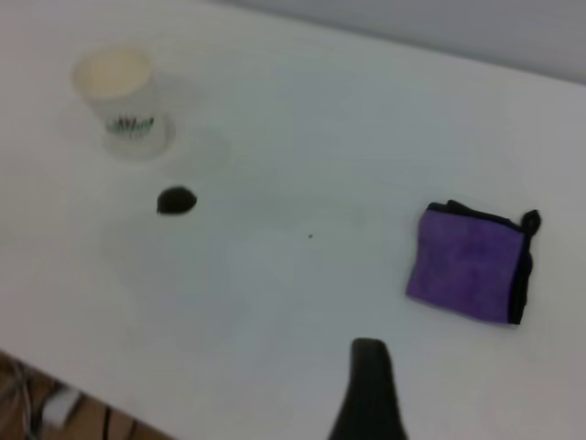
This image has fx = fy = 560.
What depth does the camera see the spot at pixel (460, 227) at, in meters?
Its depth is about 0.58 meters.

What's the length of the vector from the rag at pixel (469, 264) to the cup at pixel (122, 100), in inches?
Just about 16 inches.

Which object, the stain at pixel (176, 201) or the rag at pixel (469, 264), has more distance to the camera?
It's the stain.

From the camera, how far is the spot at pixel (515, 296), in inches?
21 inches from the camera.

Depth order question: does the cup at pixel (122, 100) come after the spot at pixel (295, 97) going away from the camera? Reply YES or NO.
NO

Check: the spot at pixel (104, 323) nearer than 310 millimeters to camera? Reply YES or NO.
NO

